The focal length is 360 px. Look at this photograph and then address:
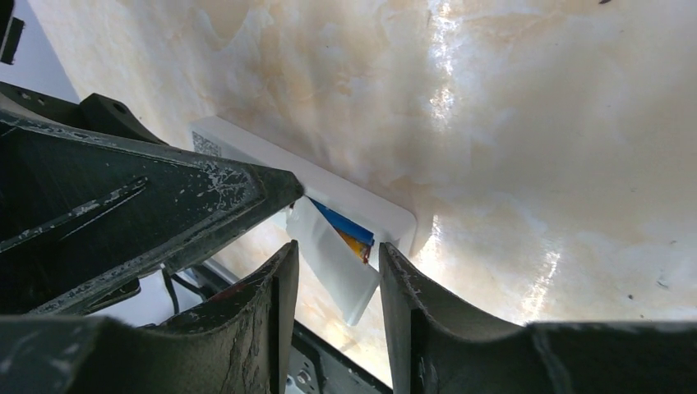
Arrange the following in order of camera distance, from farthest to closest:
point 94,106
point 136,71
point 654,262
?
point 136,71 > point 94,106 > point 654,262

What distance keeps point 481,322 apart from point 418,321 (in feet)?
0.040

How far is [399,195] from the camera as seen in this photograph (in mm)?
155

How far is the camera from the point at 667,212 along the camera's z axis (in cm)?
9.4

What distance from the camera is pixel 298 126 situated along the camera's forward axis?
0.577 ft

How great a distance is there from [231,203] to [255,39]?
0.094m

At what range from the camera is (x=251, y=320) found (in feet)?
0.244

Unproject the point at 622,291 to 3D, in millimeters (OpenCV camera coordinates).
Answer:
(88, 30, 113)

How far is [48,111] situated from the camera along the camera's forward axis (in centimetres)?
16.0

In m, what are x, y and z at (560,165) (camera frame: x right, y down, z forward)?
(0.063, -0.010, 0.106)

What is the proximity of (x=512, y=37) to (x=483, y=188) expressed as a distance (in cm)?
5.0

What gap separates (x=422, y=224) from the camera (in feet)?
0.508

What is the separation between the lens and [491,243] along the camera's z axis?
13.7cm

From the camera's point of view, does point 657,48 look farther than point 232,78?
No

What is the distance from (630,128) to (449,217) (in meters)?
0.067

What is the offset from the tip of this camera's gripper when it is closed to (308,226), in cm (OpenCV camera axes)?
(-1.5, -0.7, 1.9)

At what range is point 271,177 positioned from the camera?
0.164 meters

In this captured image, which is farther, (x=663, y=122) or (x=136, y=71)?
(x=136, y=71)

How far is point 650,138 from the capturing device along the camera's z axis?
8.9 centimetres

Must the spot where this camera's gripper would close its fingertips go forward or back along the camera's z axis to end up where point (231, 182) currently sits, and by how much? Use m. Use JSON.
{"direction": "back", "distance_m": 0.041}

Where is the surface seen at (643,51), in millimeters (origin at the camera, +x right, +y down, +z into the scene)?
(68, -34, 81)

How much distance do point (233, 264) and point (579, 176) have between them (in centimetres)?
30.9

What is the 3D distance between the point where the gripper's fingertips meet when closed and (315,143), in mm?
55

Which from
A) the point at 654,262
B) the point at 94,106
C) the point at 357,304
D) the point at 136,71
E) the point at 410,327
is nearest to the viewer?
the point at 410,327

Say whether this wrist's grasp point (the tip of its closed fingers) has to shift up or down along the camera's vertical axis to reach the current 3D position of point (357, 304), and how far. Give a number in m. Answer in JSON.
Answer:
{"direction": "down", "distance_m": 0.023}

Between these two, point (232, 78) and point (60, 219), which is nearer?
point (60, 219)
